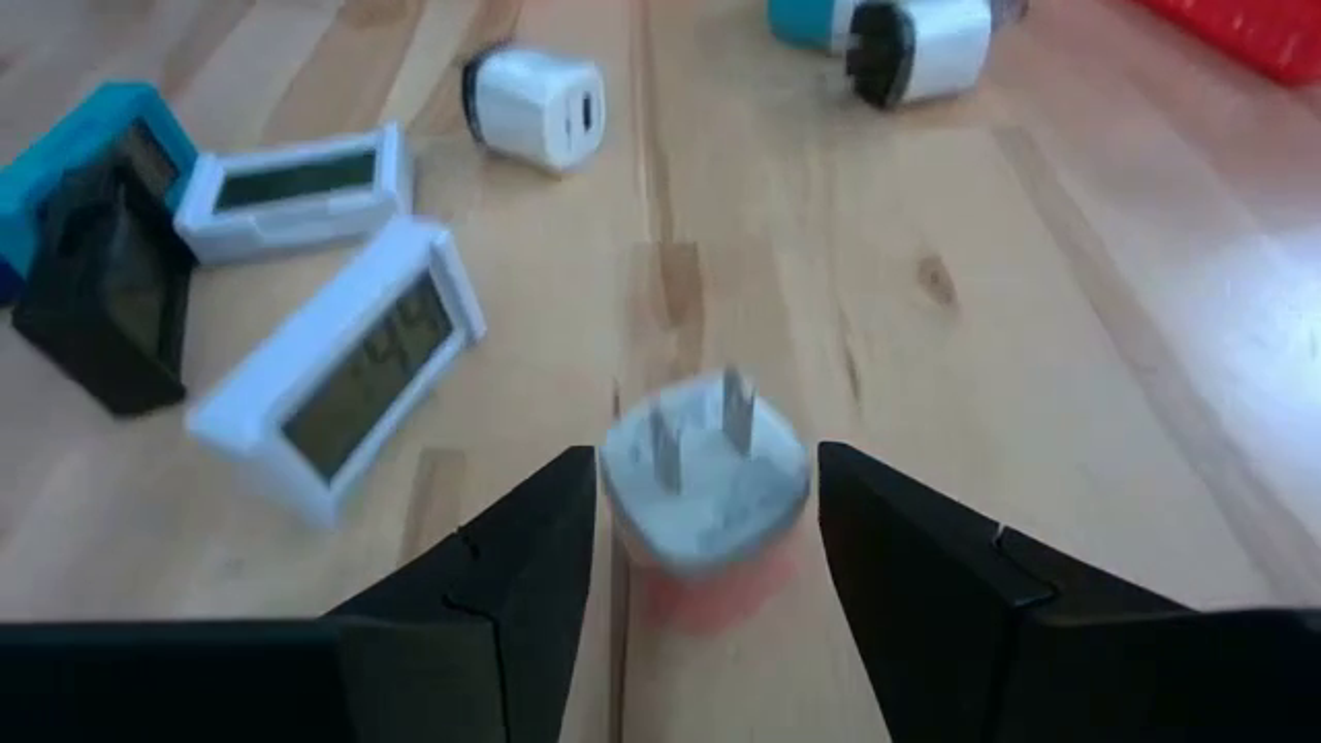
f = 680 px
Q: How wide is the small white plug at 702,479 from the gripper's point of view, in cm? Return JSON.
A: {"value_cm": 2.9}
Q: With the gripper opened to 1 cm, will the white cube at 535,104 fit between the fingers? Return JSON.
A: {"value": false}
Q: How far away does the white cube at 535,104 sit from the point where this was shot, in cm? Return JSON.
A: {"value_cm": 19.5}
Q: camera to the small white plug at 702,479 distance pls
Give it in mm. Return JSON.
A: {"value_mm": 96}
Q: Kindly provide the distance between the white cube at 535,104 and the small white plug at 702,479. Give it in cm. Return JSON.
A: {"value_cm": 14.2}
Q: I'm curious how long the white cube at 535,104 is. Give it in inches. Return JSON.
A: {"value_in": 1.8}
